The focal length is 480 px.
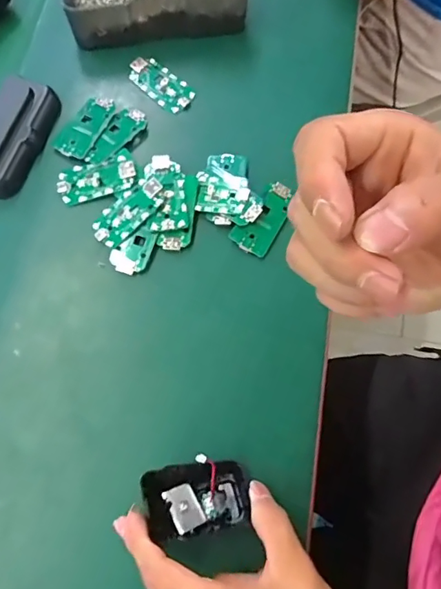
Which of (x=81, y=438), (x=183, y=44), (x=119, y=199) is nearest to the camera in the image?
(x=81, y=438)

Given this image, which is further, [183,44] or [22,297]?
[183,44]

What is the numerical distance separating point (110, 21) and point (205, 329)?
28.0 centimetres

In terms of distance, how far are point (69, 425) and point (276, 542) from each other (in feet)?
0.533

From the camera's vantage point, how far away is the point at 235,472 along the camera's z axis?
12.99 inches

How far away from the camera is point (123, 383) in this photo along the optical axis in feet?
1.186

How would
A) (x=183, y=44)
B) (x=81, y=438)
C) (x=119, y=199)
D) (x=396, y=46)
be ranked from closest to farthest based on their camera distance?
1. (x=81, y=438)
2. (x=119, y=199)
3. (x=183, y=44)
4. (x=396, y=46)

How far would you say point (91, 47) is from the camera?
430mm

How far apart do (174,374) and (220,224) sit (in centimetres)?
12.3

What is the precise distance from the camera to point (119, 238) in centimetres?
37.4

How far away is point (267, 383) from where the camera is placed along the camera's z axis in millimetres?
382

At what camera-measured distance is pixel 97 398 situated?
35.4 centimetres

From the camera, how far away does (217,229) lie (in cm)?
38.3

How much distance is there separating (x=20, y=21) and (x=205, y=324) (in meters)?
0.356

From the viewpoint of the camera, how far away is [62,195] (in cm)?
39.0

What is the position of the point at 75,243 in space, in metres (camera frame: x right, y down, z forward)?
(-0.115, -0.040, 0.378)

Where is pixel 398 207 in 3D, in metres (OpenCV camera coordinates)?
(0.062, -0.030, 0.166)

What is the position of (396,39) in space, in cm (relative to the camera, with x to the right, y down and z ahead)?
(22.4, -32.6, 59.7)

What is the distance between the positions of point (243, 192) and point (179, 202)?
52mm

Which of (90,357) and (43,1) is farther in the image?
(43,1)

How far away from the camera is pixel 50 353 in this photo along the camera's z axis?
35.7 cm

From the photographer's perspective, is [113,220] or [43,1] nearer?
[113,220]

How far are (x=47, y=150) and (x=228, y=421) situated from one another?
0.270m
